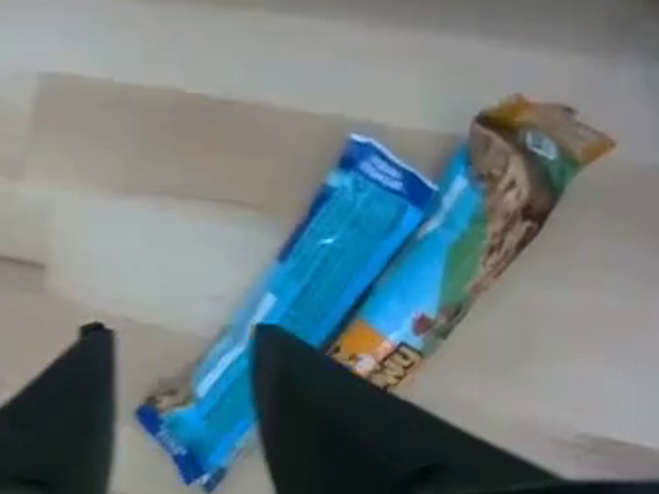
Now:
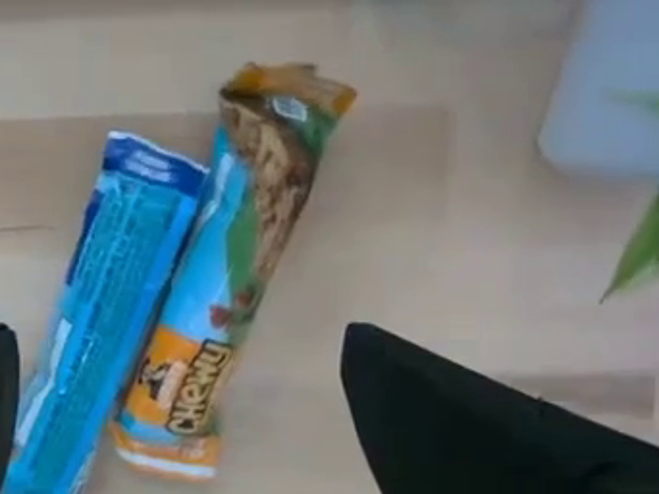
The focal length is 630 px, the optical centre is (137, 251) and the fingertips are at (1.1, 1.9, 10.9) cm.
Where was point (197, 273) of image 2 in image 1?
[407, 279]
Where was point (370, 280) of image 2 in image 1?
[574, 325]
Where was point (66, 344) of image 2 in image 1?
[267, 314]
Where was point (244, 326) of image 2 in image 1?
[439, 339]
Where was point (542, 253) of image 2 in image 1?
out of view
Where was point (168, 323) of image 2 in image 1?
[368, 318]
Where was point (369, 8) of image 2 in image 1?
[639, 61]
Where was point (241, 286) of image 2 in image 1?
[450, 301]
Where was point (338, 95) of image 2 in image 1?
[592, 142]
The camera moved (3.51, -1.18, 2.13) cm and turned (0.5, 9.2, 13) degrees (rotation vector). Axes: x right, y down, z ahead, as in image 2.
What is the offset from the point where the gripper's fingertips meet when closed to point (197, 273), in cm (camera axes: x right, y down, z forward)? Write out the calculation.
In image 1: (407, 279)
Lens distortion: small
Corrected for the turn = (407, 279) rotated by (-0.5, -9.2, -13) degrees = (295, 236)
Disparity in x = 295 − 197 = 98 px
Pixels from centre = 295 − 137 = 158 px
Depth = (focal length × move right − pixels from centre × move ahead) ÷ disparity = (630 × 3.51 − 158 × 2.13) ÷ 98 = (2211.3 − 336.54) ÷ 98 = 1874.76 ÷ 98 = 19.1 cm
Right of the camera = (x − centre x) × depth ÷ focal length = (197 − 137) × 19.1 ÷ 630 = 1.8 cm
Down from the camera = (y − centre y) × depth ÷ focal length = (273 − 251) × 19.1 ÷ 630 = 0.7 cm
Offset = (right, down, depth) − fingertips = (1.8, 0.7, 19.1) − (1.1, 1.9, 10.9) = (0.7, -1.2, 8.2) cm
Between the fingers? no
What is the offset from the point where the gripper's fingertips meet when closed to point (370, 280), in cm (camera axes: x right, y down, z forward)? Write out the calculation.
In image 1: (574, 325)
Lens distortion: small
Corrected for the turn = (574, 325) rotated by (-0.5, -9.2, -13) degrees = (444, 243)
Disparity in x = 444 − 370 = 74 px
Pixels from centre = 444 − 137 = 307 px
Depth = (focal length × move right − pixels from centre × move ahead) ÷ disparity = (630 × 3.51 − 307 × 2.13) ÷ 74 = (2211.3 − 653.91) ÷ 74 = 1557.39 ÷ 74 = 21.0 cm
Right of the camera = (x − centre x) × depth ÷ focal length = (370 − 137) × 21.0 ÷ 630 = 7.8 cm
Down from the camera = (y − centre y) × depth ÷ focal length = (280 − 251) × 21.0 ÷ 630 = 1.0 cm
Offset = (right, down, depth) − fingertips = (7.8, 1.0, 21.0) − (1.1, 1.9, 10.9) = (6.7, -0.9, 10.1) cm
Between the fingers? no
